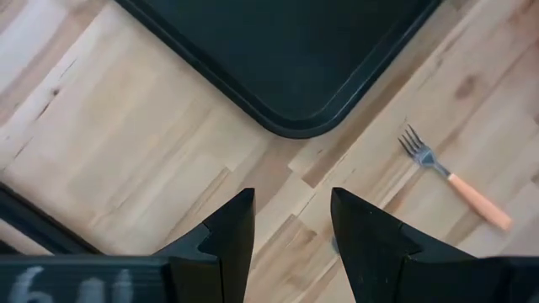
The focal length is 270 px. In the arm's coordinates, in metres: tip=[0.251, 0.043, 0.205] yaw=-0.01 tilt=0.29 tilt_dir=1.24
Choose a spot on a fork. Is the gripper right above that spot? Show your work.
Fork: at (419, 151)
Spot straight below the gripper: (263, 156)
Error right in the picture ≈ 0.201 m
Error up in the picture ≈ 0.004 m
Picture right, in the arm's axes = (cos(yaw), sin(yaw)) = (cos(-0.01), sin(-0.01)) = (1.000, -0.010)
Picture up, in the arm's axes = (-sin(yaw), cos(yaw)) = (0.010, 1.000)
Move = error right × picture right + error up × picture up = 0.201 × (1.000, -0.010) + 0.004 × (0.010, 1.000) = (0.201, 0.002) m
New position = tip + move = (0.251, 0.043) + (0.201, 0.002) = (0.452, 0.045) m
Length of the move = √(0.201² + 0.002²) = 0.201 m
Lined up (within 0.02 m)? 0.201 ≥ 0.02, so no
